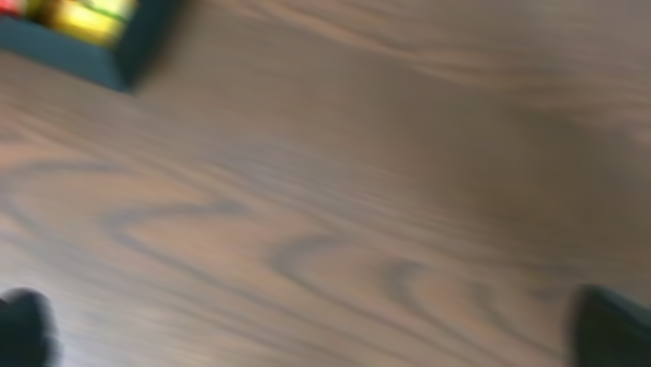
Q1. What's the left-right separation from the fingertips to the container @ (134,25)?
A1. left 5 inches

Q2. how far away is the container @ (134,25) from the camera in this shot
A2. 17 inches

